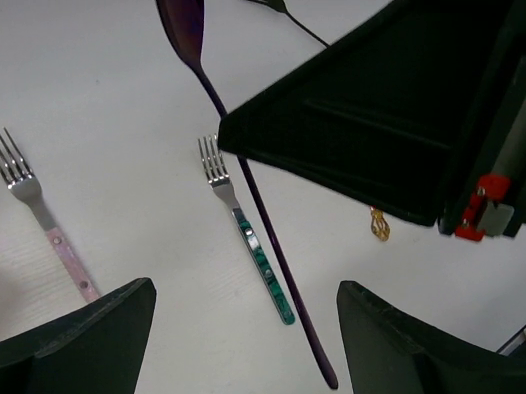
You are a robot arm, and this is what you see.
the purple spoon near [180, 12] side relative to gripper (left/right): left
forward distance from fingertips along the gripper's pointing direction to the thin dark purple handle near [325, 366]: 7 cm
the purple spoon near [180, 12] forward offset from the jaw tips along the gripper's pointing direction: 6 cm
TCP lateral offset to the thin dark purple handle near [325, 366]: right: 7 cm
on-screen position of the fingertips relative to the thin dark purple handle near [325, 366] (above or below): above
